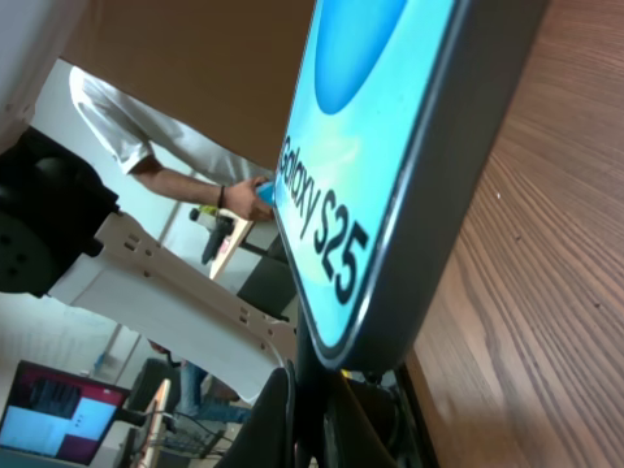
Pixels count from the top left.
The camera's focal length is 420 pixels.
camera-to-point at <5, 317> distance (mm) ... 2873
depth order the point at <44, 112> vs the point at <618, 207> - farther ... point at <44, 112>
foreground pick, the point at <243, 30> vs the point at <546, 267> ... point at <546, 267>
far object the point at <488, 251> vs the point at <394, 229> ... point at <488, 251>
straight-line distance the point at <243, 30> to the point at <5, 317> (mm) ... 3075
